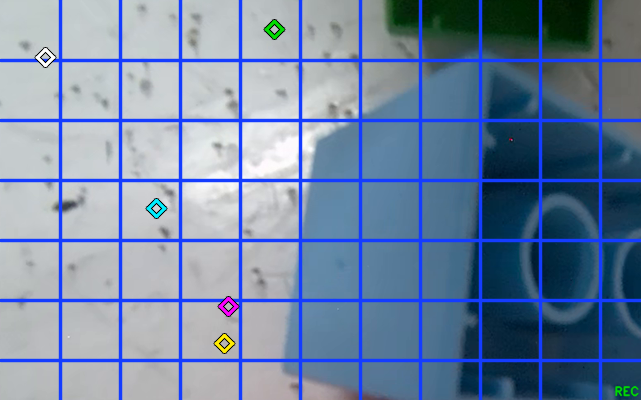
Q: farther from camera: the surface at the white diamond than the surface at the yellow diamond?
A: yep
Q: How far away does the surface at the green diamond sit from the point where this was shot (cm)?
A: 10.6 centimeters
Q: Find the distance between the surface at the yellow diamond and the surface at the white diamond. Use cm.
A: 5.7 centimeters
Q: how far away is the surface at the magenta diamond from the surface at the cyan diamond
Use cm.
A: 2.0 centimeters
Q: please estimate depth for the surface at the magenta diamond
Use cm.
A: 9.7 centimeters
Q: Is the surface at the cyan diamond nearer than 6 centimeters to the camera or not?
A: nope
